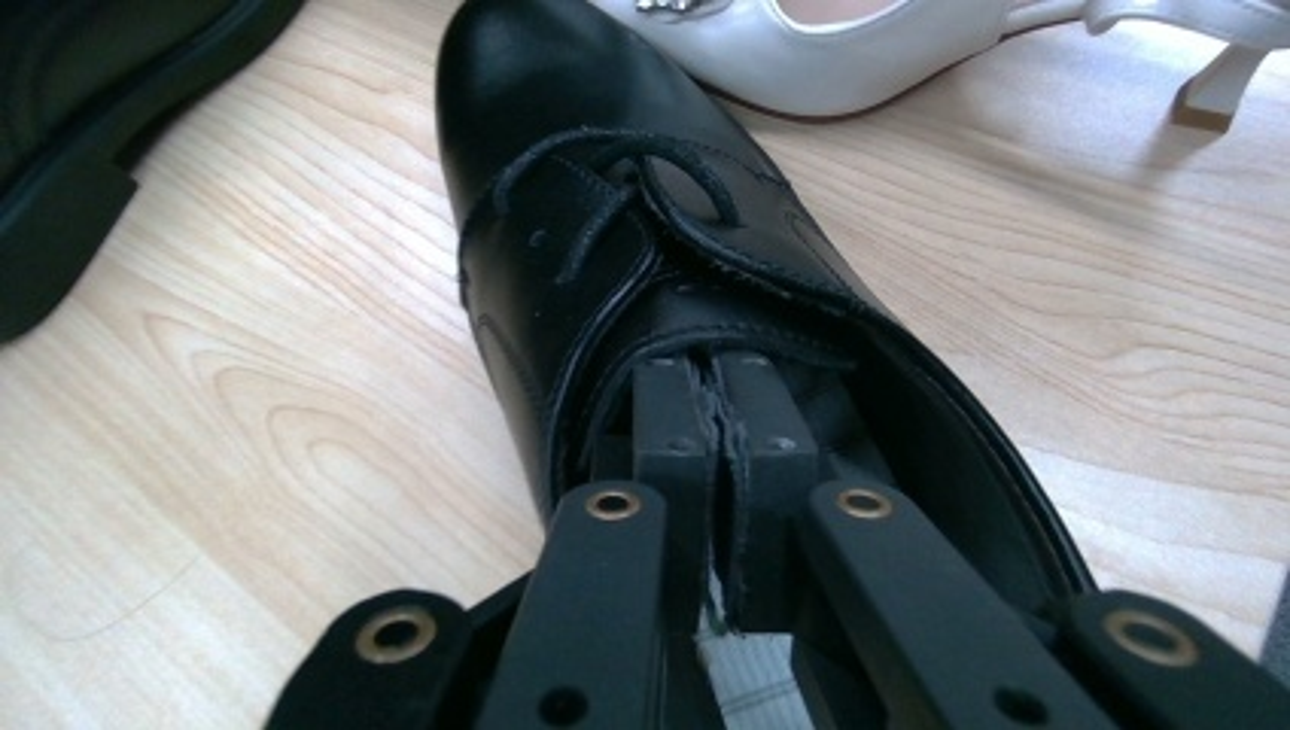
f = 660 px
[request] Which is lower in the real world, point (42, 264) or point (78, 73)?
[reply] point (42, 264)
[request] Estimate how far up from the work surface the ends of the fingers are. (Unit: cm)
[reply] 8.6
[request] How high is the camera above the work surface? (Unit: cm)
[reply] 19.4
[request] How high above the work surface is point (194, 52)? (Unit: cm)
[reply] 1.8
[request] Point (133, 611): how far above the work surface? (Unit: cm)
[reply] 0.0
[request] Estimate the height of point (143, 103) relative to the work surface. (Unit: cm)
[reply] 1.9
